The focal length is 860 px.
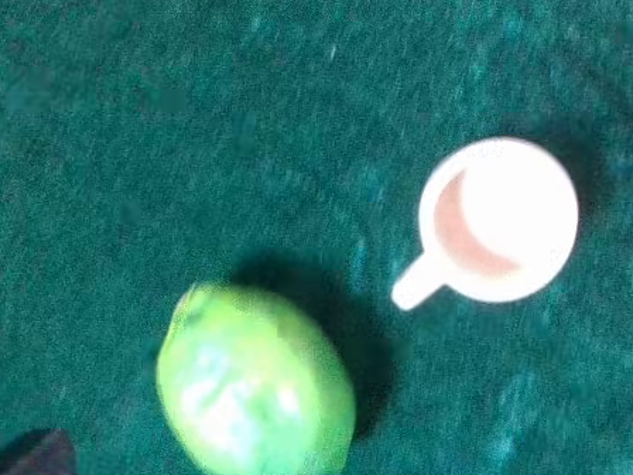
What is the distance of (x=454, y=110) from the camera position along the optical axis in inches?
13.16

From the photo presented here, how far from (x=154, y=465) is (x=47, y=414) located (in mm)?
50

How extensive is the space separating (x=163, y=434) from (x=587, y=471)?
0.179m

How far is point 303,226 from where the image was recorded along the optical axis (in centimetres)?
34.6

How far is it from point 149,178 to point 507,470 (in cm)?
19.1

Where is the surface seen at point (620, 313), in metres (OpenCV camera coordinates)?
(0.123, 0.030, 0.340)

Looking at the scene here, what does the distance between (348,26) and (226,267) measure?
4.21 inches

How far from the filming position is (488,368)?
0.350 m

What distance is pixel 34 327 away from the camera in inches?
14.38

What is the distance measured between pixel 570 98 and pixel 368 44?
0.081 metres

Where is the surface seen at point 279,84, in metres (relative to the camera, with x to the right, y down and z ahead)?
(-0.014, -0.060, 0.340)

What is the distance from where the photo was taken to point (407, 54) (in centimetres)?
33.4

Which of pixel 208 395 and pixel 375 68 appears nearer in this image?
pixel 208 395

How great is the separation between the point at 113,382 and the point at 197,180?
0.093 meters

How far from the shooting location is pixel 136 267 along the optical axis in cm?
35.7

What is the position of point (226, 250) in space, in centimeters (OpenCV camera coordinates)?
(-3.6, 0.5, 35.1)

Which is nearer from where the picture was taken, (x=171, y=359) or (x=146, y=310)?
(x=171, y=359)

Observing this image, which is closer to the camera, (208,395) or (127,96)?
(208,395)

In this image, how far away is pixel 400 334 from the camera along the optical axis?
0.350 meters

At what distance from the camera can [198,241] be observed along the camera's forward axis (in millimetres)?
352

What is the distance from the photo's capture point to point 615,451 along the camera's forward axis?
1.151 ft
